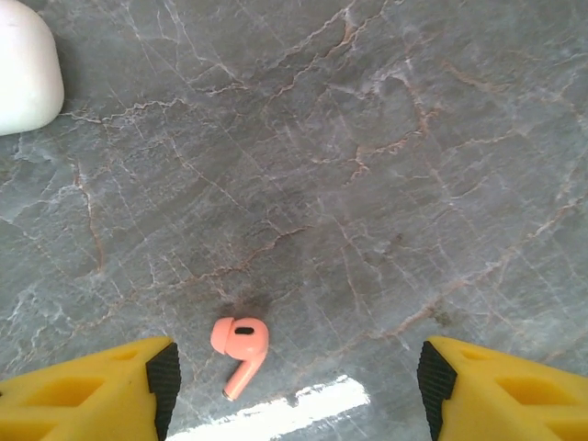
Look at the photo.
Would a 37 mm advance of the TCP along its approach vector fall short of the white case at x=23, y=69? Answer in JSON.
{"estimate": true}
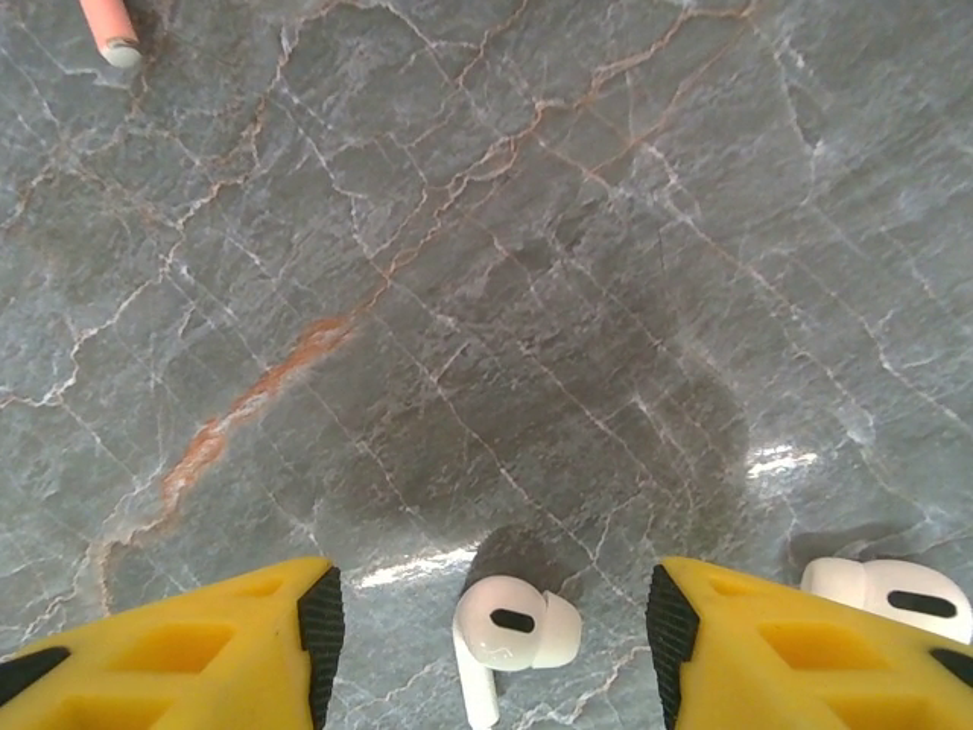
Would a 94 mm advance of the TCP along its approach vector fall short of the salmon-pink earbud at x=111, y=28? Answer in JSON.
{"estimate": false}
